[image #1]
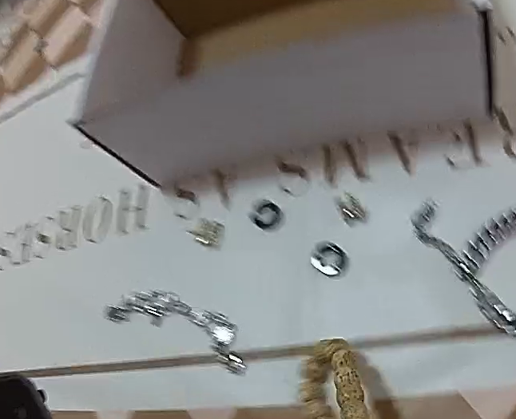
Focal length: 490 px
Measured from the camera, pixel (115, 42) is 9.8 inches away.
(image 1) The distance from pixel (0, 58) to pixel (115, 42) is 12.4 inches.
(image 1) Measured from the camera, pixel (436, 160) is 8.2 inches away.
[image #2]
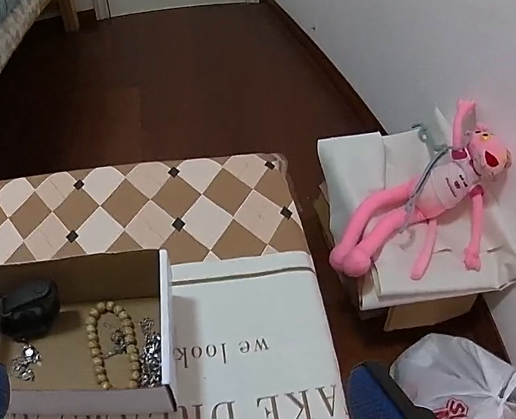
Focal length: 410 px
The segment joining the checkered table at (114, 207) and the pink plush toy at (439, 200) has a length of 24.7 inches.
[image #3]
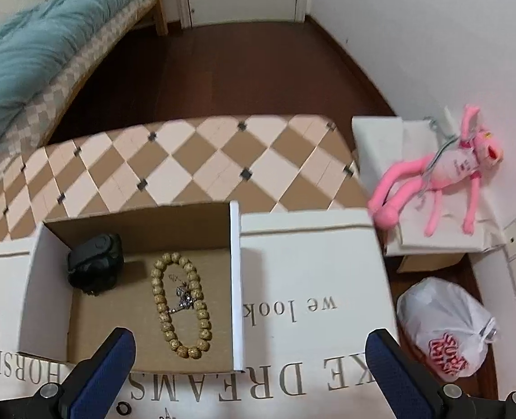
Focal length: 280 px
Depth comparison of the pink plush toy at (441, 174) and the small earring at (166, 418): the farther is the pink plush toy.
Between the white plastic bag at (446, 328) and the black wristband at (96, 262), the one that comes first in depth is the black wristband.
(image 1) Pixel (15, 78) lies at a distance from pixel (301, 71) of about 14.0 inches.
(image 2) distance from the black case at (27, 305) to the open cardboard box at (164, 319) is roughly 5.1 inches
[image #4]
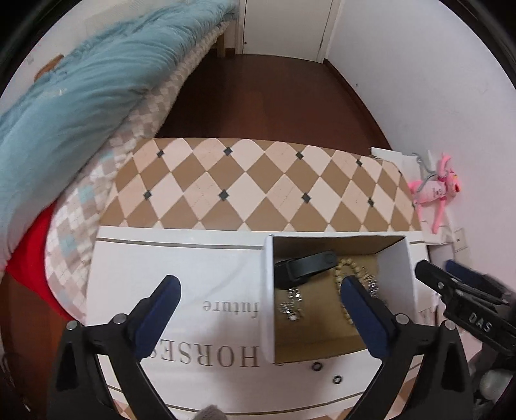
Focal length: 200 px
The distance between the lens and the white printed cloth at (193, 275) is 9.0 inches.
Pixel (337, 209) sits 11.2 inches from the camera.
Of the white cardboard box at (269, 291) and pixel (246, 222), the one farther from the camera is pixel (246, 222).
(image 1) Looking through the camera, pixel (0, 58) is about 18.6 inches away.
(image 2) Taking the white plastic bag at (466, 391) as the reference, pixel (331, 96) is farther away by 35.6 inches.
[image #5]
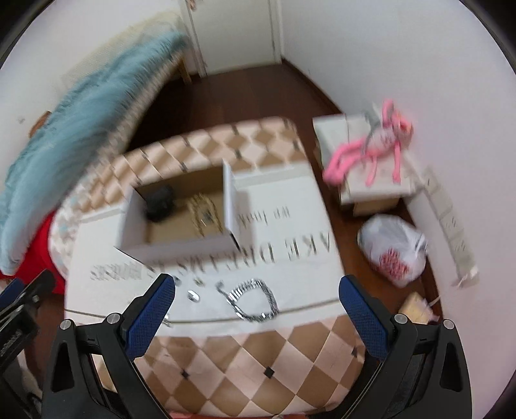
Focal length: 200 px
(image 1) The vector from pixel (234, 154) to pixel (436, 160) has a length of 3.8 inches.
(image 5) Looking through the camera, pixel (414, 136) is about 20.0 inches away.
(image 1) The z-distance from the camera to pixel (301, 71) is 7.5 inches.
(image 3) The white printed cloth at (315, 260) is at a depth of 10.0 inches.
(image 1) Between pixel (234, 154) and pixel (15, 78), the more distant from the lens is pixel (15, 78).
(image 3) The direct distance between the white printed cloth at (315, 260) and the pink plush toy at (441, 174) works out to 21.9 inches.
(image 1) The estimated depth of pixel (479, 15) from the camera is 6.0 inches.
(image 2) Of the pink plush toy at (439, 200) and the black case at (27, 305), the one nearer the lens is the black case.
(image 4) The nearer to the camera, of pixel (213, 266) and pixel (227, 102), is pixel (213, 266).
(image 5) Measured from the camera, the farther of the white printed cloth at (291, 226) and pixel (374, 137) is pixel (374, 137).
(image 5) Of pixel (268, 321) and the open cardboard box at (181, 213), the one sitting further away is the open cardboard box at (181, 213).
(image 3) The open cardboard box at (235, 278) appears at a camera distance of 6.7 inches.
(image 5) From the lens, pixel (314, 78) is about 47.4 inches away.
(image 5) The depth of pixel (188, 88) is 63.0 inches.
